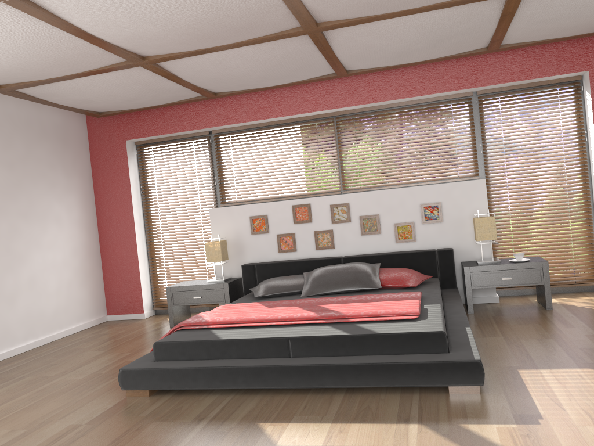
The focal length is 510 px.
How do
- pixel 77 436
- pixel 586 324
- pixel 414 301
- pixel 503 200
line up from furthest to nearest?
pixel 503 200 → pixel 586 324 → pixel 414 301 → pixel 77 436

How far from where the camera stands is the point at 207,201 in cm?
598

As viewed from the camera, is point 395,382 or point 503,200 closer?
point 395,382

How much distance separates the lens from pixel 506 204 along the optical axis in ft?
17.0

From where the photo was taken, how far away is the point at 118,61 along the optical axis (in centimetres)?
408

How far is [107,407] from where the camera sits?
3099 mm

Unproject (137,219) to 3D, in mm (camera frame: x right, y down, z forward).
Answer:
(-1895, -38, 6099)

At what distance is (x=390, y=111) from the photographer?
5418 millimetres

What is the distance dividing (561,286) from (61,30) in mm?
4857

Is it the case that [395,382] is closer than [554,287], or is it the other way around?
[395,382]

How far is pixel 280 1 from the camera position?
3185 millimetres

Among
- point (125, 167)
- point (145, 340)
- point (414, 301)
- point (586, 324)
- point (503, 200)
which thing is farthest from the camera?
point (125, 167)

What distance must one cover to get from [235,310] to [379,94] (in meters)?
2.74

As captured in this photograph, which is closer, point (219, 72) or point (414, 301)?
point (414, 301)

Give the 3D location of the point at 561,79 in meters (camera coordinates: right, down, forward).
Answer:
(2.57, -1.39, 4.99)

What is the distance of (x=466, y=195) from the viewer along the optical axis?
5.01 meters

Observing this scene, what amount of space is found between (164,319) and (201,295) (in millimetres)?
859

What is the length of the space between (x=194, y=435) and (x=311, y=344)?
0.86 m

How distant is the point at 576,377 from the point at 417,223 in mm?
2475

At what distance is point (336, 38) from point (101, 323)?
13.8 feet

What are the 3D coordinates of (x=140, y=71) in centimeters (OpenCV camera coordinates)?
(-133, -128, 435)

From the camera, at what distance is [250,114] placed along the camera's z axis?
5627 millimetres

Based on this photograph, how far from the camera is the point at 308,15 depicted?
345 centimetres
